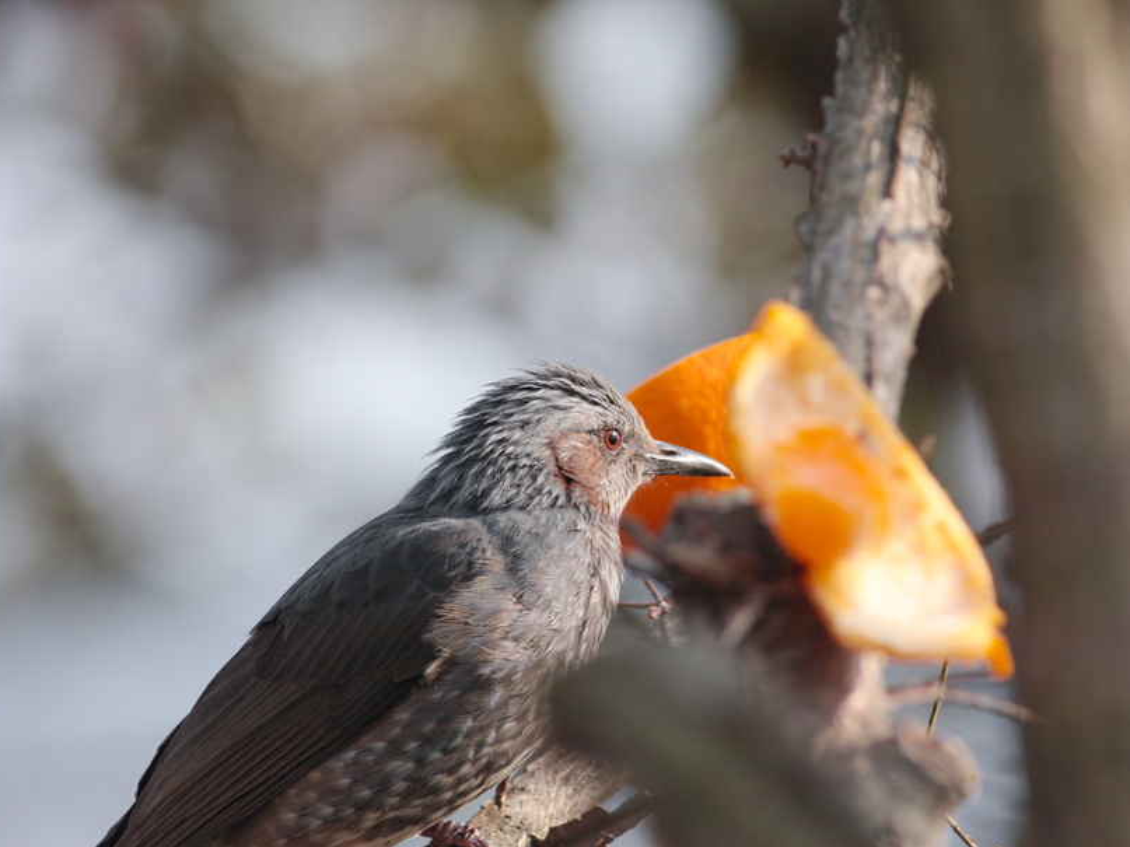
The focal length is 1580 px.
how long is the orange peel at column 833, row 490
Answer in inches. 3.5 in
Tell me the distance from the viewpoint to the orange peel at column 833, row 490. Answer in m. 0.319 m
